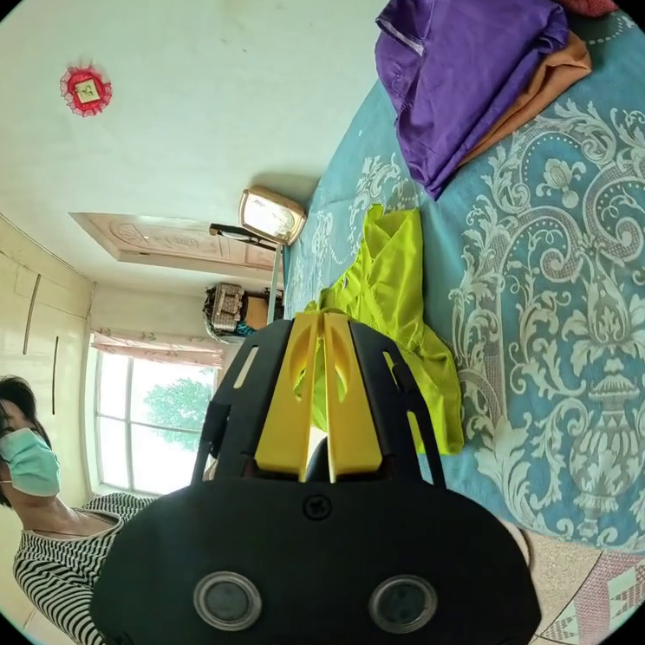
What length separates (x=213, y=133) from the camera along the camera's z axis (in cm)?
88.6

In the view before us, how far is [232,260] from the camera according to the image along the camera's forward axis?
8.971 feet

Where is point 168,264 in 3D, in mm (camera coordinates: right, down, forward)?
(-1921, -715, 2617)

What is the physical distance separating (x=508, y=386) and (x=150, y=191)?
1.974 m

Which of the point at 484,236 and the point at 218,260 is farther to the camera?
the point at 218,260

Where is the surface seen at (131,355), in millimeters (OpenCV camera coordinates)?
(-3217, 558, 3309)

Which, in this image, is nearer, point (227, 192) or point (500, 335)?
point (500, 335)

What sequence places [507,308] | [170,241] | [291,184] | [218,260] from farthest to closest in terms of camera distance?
[218,260] > [170,241] > [291,184] > [507,308]

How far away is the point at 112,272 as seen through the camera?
109.95 inches

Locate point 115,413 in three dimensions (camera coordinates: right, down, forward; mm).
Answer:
(-3790, 1697, 3288)

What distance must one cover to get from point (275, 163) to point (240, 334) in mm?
2626

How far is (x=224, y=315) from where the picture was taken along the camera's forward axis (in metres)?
3.067

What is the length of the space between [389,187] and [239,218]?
4.252 ft

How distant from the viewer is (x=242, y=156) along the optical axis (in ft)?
3.467

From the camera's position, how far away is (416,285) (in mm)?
403

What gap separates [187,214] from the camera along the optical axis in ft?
5.167

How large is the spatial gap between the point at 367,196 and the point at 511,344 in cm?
60.5

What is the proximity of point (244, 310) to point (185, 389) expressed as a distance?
1.937 m

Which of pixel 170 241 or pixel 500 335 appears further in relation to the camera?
pixel 170 241

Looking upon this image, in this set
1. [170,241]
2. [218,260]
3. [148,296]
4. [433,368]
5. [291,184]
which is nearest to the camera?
[433,368]

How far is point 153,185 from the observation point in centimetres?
119.9

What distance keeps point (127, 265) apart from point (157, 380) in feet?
6.811

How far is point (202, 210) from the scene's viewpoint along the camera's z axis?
5.027 ft
